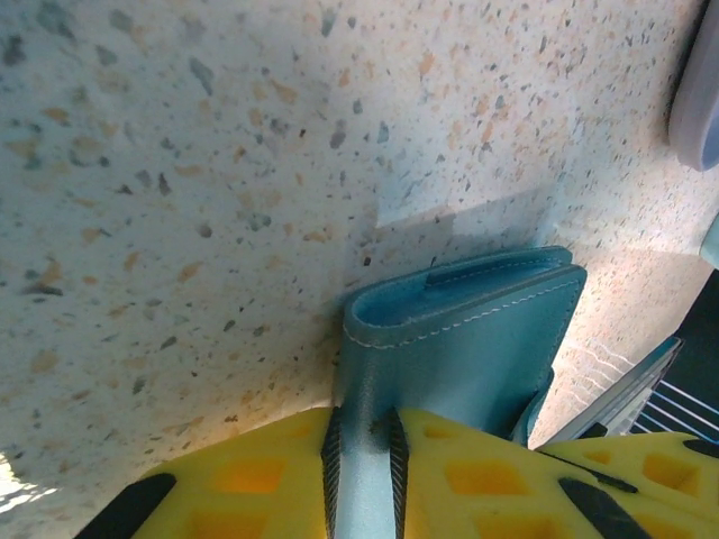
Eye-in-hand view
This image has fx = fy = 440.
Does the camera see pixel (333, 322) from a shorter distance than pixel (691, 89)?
Yes
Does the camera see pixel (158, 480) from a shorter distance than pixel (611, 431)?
Yes
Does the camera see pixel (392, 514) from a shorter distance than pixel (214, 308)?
No
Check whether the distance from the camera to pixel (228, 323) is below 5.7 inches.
Yes
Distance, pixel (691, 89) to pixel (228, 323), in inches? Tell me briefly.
Around 6.4 inches.
